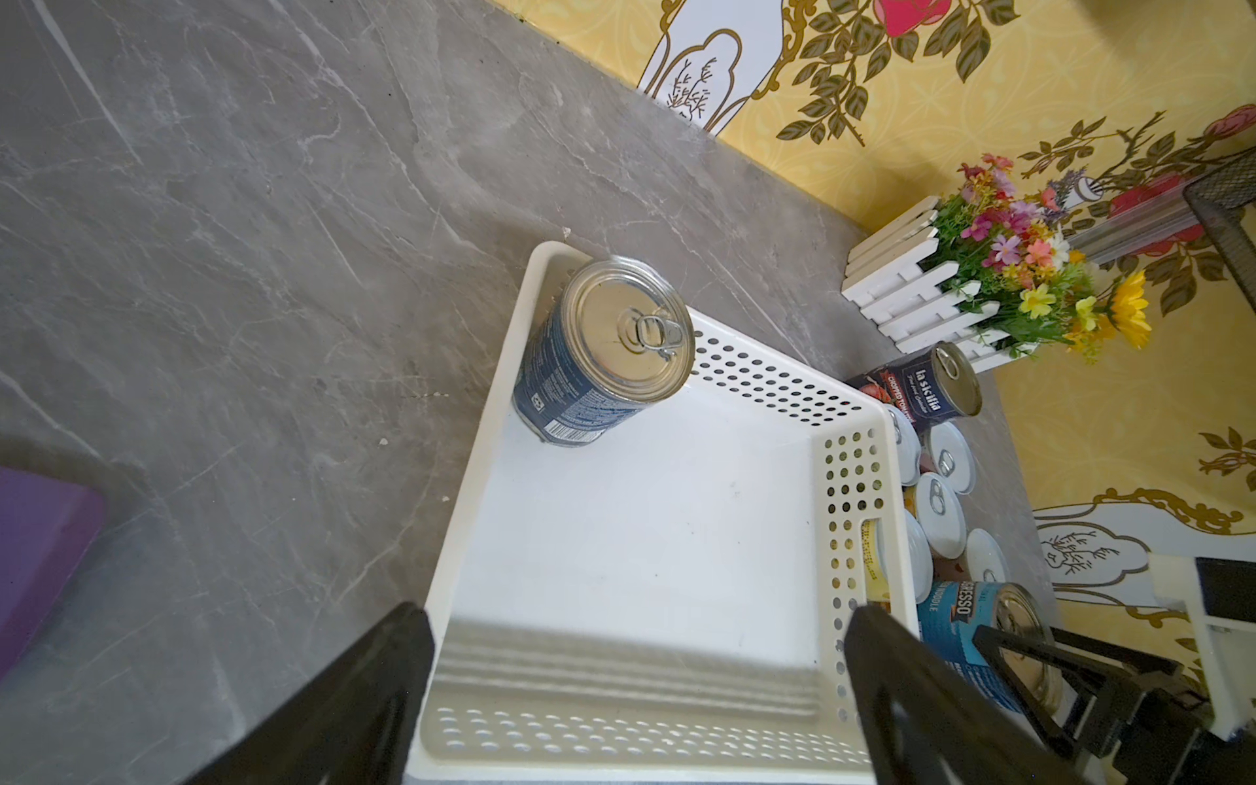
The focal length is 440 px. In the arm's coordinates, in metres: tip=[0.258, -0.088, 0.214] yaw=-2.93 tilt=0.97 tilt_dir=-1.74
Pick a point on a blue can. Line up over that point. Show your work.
Blue can: pixel (608, 355)
Going straight down, the gripper lands at: (467, 597)
Error right in the picture ≈ 0.041 m
Error up in the picture ≈ 0.116 m
Picture right, in the arm's axes = (cos(yaw), sin(yaw)) = (cos(-2.93), sin(-2.93)) = (-0.978, -0.210)
Picture up, in the arm's axes = (-sin(yaw), cos(yaw)) = (0.210, -0.978)
Move = error right * picture right + error up * picture up = 0.041 * (-0.978, -0.210) + 0.116 * (0.210, -0.978) = (-0.016, -0.122) m
New position = tip + move = (0.258, -0.088) + (-0.016, -0.122) = (0.242, -0.210) m
Distance to move = sqrt((-0.016)^2 + (-0.122)^2) = 0.123 m
Lined up already (within 0.02 m)? 0.123 >= 0.02, so no
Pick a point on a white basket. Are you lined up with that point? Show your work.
White basket: pixel (647, 593)
Going straight down, the gripper lands at: (467, 597)
Error right in the picture ≈ 0.127 m
Error up in the picture ≈ 0.000 m
Picture right, in the arm's axes = (cos(yaw), sin(yaw)) = (cos(-2.93), sin(-2.93)) = (-0.978, -0.210)
Picture up, in the arm's axes = (-sin(yaw), cos(yaw)) = (0.210, -0.978)
Move = error right * picture right + error up * picture up = 0.127 * (-0.978, -0.210) + 0.000 * (0.210, -0.978) = (-0.124, -0.027) m
New position = tip + move = (0.258, -0.088) + (-0.124, -0.027) = (0.134, -0.115) m
Distance to move = sqrt((-0.124)^2 + (-0.027)^2) = 0.127 m
Lined up (within 0.02 m)? 0.127 >= 0.02, so no
